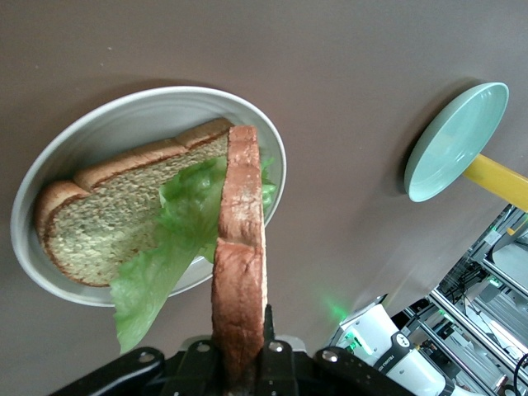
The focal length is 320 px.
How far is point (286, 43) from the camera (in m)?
0.232
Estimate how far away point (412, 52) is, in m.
0.317
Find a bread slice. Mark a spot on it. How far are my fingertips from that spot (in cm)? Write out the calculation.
Where the fingertips would meet: pixel (246, 322), depth ≈ 16.4 cm
Bread slice: pixel (94, 218), depth ≈ 20.4 cm
Forward = object depth − fingertip depth = 20.4 − 16.4 = 4.0 cm
Right of the fingertips ≈ -10.0 cm
Down from the fingertips ≈ -5.2 cm
Straight-line distance = √(forward² + right² + down²) = √(4.0² + (-10.0)² + (-5.2)²) = 12.0 cm
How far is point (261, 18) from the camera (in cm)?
21.0
